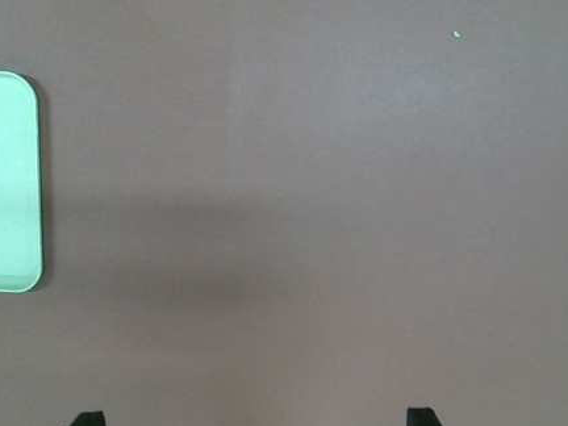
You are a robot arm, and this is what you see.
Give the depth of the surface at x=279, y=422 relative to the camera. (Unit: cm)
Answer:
around 66.3 cm
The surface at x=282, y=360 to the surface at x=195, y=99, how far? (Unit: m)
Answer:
around 0.342 m
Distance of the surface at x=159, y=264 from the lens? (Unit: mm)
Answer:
around 633 mm
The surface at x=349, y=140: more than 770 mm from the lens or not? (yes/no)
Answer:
no
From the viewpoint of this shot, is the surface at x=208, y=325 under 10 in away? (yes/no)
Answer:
no
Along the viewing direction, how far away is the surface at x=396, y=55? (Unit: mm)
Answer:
around 586 mm
